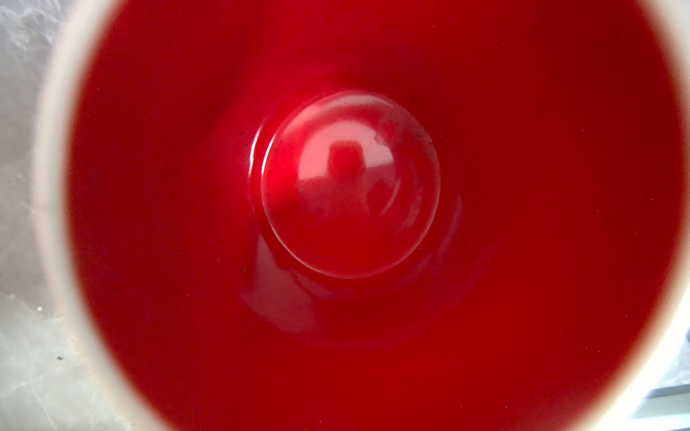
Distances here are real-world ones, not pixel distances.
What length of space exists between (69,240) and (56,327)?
0.156 metres

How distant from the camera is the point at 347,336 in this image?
8.8 centimetres

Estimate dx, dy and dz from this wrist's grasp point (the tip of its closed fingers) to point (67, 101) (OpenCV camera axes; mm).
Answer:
(-49, -70, -49)

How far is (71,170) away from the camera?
0.047 metres

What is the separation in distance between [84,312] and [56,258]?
1.1 cm

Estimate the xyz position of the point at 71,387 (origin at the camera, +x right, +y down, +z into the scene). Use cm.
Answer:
(-16.4, 10.2, 14.9)

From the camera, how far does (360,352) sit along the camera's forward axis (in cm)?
8.0

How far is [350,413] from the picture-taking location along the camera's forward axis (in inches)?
2.40

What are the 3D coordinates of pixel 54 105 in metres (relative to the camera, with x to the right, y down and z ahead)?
(-0.052, -0.018, 0.044)

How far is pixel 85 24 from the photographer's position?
0.142 feet

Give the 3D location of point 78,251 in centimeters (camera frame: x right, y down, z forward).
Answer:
(-5.1, 0.7, 4.8)

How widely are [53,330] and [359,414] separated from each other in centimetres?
19.0

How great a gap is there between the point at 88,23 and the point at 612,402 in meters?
0.114

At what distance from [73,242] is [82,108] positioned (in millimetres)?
24

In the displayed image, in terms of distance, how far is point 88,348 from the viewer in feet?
0.148

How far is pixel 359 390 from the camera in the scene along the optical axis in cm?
6.7

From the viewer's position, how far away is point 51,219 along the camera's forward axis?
0.045m

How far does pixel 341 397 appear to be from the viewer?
6.5 centimetres
